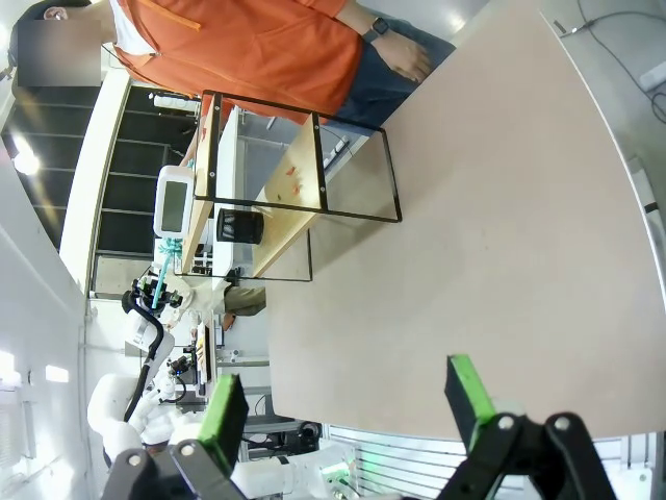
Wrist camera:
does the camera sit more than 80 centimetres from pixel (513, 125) No.
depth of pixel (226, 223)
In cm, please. 85.4 centimetres.
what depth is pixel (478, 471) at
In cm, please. 7.8 centimetres.
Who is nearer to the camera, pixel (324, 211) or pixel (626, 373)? Pixel (626, 373).
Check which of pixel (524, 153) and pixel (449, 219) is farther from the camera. Pixel (449, 219).
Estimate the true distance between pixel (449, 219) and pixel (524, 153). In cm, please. 16.3 centimetres.
